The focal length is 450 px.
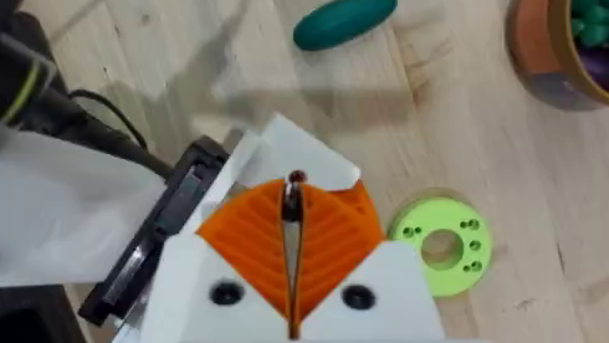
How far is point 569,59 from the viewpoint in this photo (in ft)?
1.01

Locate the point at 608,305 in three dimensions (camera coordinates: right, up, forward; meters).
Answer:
(0.277, -0.122, 0.433)

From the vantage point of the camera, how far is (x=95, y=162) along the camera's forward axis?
0.18 m

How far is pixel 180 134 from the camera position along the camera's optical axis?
39.2 cm

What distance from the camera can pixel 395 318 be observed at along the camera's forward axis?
0.377ft

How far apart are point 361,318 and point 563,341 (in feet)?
1.35

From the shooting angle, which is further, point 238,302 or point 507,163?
point 507,163

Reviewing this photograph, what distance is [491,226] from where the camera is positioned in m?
0.42

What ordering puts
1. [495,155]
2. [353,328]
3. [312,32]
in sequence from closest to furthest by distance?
[353,328] → [312,32] → [495,155]

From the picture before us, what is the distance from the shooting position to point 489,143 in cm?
40.5

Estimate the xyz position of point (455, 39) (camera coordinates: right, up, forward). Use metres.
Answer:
(0.127, 0.112, 0.391)

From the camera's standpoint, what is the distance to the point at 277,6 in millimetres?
381

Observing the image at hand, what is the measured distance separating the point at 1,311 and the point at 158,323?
165.1 cm

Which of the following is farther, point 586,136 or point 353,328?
point 586,136

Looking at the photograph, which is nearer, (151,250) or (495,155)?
(151,250)

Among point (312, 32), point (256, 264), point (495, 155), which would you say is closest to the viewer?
point (256, 264)

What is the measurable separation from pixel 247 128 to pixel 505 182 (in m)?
0.23

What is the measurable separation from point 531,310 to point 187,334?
40.9cm

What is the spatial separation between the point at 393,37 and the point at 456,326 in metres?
0.27

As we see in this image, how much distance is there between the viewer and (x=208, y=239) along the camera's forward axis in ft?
0.46

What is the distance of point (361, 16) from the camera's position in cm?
36.1

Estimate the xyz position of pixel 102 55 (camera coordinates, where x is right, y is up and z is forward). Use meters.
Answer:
(-0.173, 0.100, 0.380)

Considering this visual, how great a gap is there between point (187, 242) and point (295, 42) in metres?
0.28
